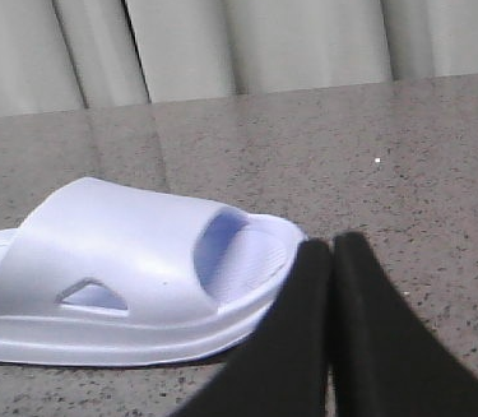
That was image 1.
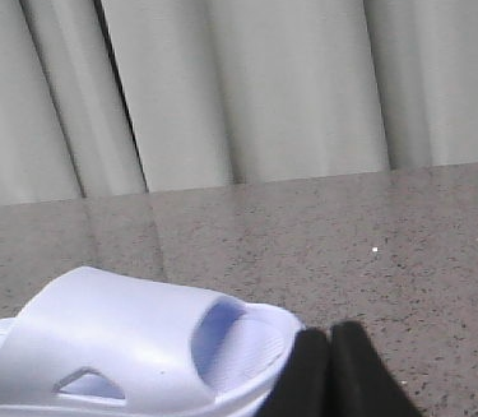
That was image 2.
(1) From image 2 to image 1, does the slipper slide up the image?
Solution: Yes.
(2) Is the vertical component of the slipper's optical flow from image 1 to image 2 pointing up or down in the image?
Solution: Down.
